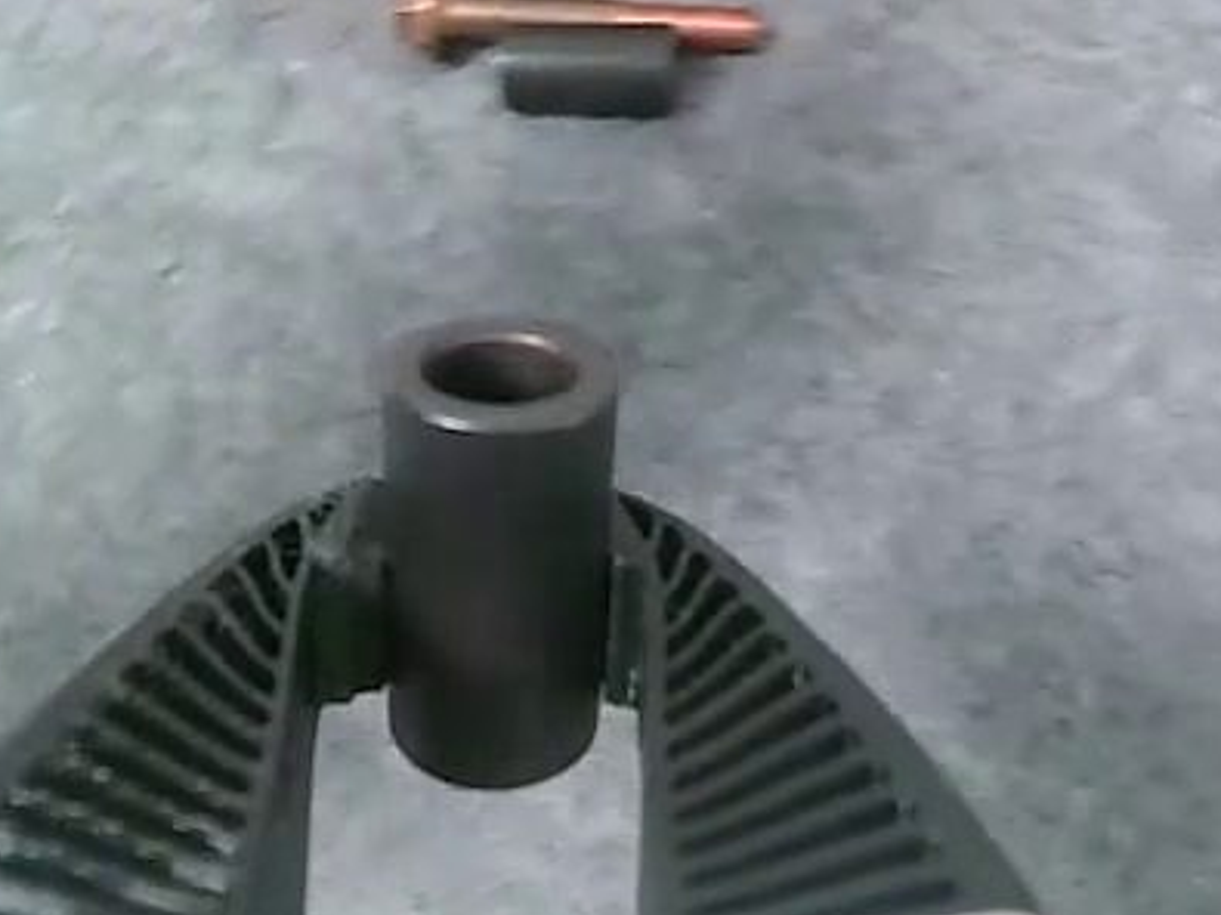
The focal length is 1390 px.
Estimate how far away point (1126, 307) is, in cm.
24.9
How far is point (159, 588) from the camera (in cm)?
24.7
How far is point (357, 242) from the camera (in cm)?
27.8
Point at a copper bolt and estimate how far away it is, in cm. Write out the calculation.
Position in the image: (437, 17)
Edge pixels: (394, 9), (749, 9)
Apparent size = 749 - 394 = 355 px
Actual size ≈ 7.3 cm
Depth = focal length * actual size / apparent size = 1390 * 7.3 / 355 = 28.6 cm
